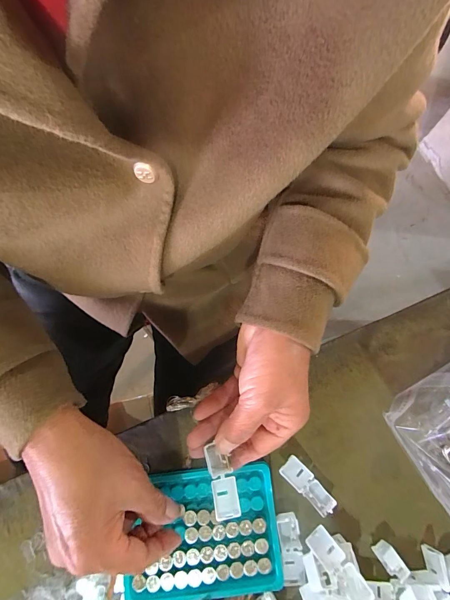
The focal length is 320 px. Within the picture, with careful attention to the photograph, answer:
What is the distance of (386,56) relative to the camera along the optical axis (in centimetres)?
14.8

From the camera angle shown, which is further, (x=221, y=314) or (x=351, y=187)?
(x=221, y=314)

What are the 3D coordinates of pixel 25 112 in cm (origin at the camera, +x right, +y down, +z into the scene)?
(-7.6, -7.1, 12.1)

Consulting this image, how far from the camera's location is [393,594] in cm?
25.3

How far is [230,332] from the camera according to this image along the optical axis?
1.442 ft

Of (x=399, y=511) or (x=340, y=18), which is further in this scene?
(x=399, y=511)

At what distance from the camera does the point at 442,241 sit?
108.8cm

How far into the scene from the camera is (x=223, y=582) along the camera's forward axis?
0.26 meters

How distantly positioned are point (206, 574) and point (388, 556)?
5.85 inches

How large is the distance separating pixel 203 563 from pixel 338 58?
1.161 feet

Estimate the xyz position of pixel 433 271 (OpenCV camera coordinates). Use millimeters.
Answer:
(711, -96, 1085)

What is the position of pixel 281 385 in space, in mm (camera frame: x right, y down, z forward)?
(40, 61, 226)

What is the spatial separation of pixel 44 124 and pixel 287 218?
7.12 inches

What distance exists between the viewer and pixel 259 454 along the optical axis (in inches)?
10.14

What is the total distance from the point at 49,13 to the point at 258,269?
19.5 cm

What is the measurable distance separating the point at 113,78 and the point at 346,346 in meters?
0.28

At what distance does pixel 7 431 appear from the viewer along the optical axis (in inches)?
8.17

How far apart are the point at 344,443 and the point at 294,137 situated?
0.865 feet

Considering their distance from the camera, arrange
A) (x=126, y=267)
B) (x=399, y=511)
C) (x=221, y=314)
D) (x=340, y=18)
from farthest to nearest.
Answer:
(x=221, y=314)
(x=399, y=511)
(x=126, y=267)
(x=340, y=18)

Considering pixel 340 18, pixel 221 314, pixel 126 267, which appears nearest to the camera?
pixel 340 18

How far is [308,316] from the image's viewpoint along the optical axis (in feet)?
0.76

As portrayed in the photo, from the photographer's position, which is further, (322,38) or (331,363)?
(331,363)

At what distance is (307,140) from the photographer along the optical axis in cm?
17.4
